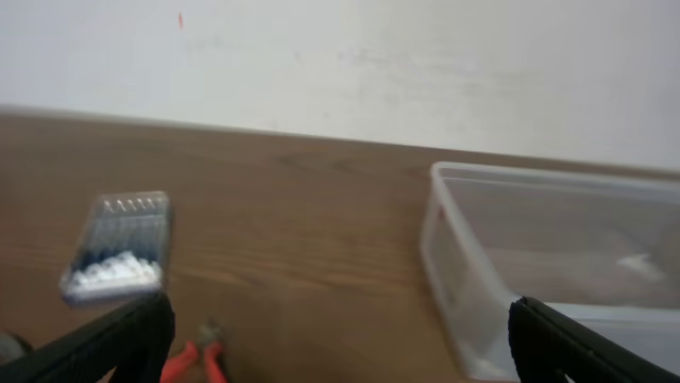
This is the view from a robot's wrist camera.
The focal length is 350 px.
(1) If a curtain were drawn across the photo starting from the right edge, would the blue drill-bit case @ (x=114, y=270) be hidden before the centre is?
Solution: no
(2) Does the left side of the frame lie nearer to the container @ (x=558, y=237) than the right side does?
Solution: no
